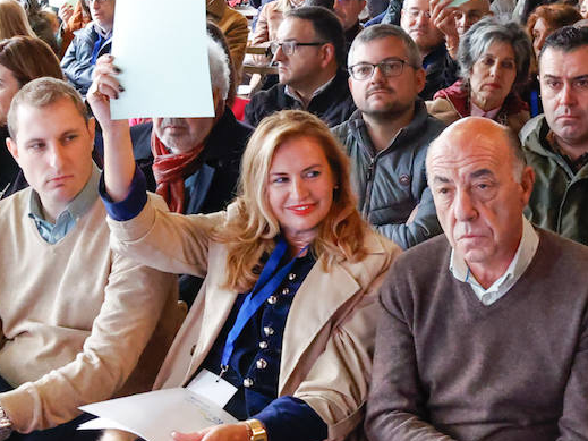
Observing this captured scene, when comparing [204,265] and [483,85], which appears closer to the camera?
[204,265]

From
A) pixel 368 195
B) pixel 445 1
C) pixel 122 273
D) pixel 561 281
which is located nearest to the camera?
pixel 561 281

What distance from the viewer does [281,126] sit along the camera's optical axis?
272 centimetres

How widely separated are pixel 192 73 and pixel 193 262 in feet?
1.35

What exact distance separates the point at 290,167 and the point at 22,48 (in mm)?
1477

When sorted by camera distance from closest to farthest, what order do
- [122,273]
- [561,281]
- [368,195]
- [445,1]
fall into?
[561,281] < [122,273] < [368,195] < [445,1]

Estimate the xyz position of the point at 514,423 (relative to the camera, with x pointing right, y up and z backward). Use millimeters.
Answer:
(401, -368, -2434)

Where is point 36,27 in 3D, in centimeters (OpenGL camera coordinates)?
(-126, 95, -679)

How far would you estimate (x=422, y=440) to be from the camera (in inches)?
95.6

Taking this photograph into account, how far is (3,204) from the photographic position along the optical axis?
306cm

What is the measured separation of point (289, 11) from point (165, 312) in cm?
166

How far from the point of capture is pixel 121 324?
287 centimetres

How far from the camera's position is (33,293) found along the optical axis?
3.01 meters

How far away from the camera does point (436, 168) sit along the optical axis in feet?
8.05

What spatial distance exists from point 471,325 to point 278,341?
0.44 m

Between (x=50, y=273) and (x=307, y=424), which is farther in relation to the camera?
(x=50, y=273)

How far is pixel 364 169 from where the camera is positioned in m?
3.72

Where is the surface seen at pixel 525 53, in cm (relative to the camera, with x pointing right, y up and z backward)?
(71, 51, -409)

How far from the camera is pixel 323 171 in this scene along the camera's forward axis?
2.72 meters

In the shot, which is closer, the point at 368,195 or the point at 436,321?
the point at 436,321

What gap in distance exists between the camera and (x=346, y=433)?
261cm

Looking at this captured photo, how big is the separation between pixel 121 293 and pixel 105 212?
17 cm

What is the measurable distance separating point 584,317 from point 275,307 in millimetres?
658
